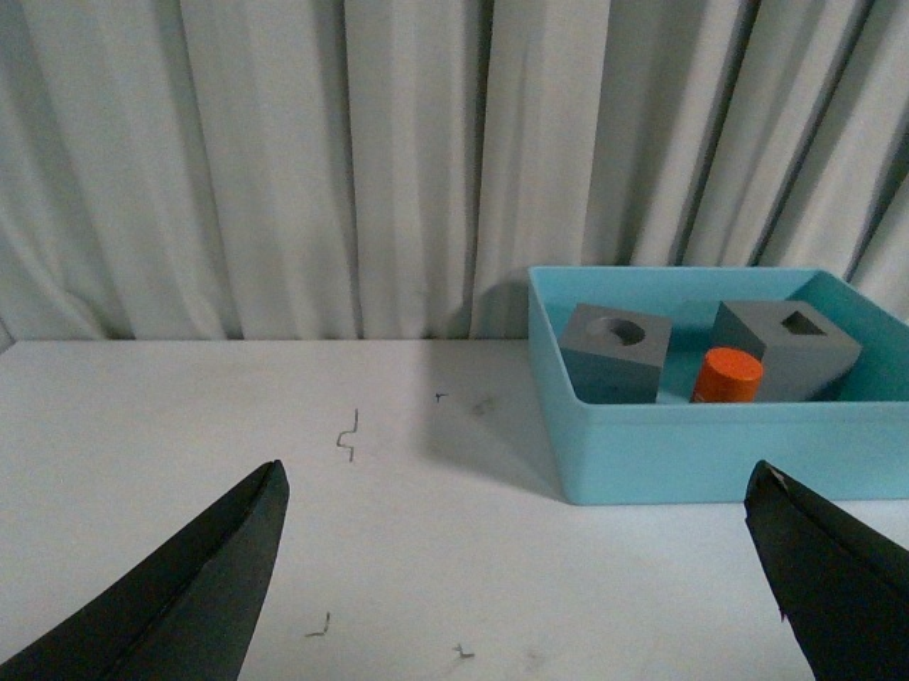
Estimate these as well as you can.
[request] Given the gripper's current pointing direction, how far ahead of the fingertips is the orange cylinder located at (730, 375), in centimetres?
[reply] 30 centimetres.
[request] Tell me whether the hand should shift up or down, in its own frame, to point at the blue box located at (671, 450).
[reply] Down.
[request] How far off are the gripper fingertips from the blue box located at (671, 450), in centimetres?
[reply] 33 centimetres.
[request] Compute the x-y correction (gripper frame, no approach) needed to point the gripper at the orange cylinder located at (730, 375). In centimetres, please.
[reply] Right by 21 centimetres; down by 17 centimetres.
